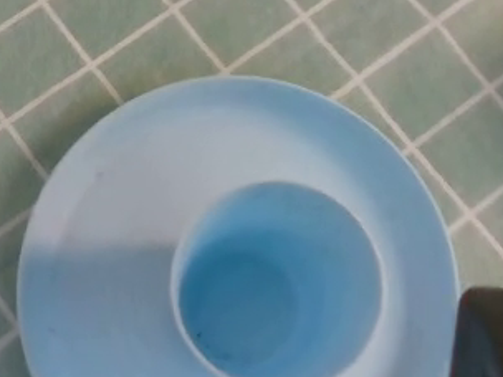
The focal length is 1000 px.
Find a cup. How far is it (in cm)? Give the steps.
Location: (275, 288)
Edge pixels: (210, 211), (348, 365)
Size in the image = sqrt((348 - 210)^2 + (365 - 211)^2) = 207 px
True size ≈ 9.2 cm
Distance = focal length * true size / size in the image = 1000 * 9.2 / 207 = 44.4 cm
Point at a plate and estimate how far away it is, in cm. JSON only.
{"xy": [93, 278], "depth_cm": 47.5}
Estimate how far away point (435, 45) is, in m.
0.53
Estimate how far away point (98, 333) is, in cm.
46.7
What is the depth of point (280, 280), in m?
0.47
